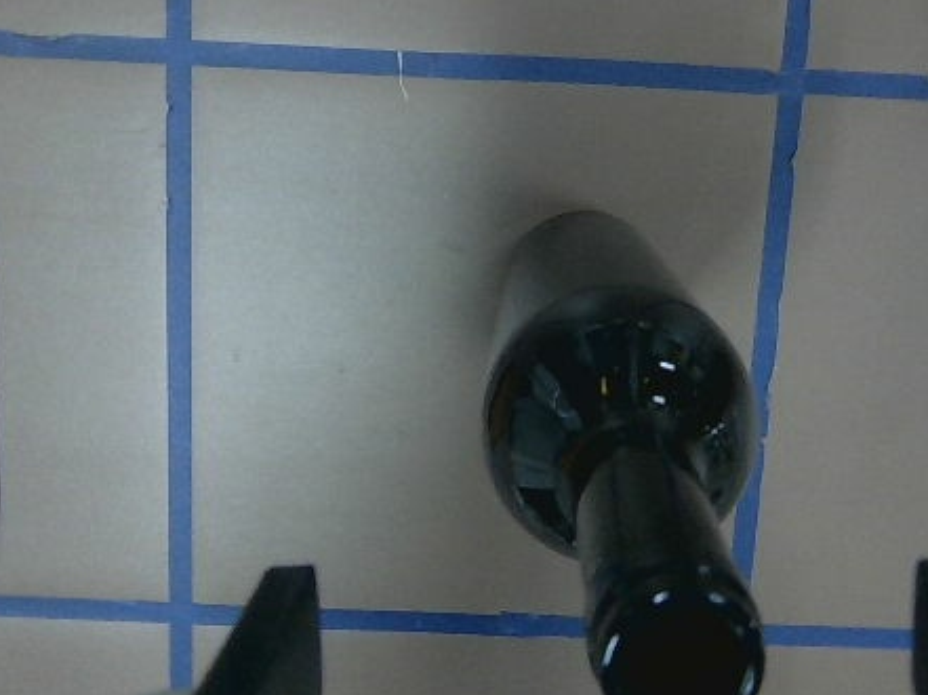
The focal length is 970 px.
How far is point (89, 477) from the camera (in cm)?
41.2
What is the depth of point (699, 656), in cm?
15.5
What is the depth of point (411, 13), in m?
0.381
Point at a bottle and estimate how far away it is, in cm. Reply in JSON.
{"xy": [619, 394], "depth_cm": 22.8}
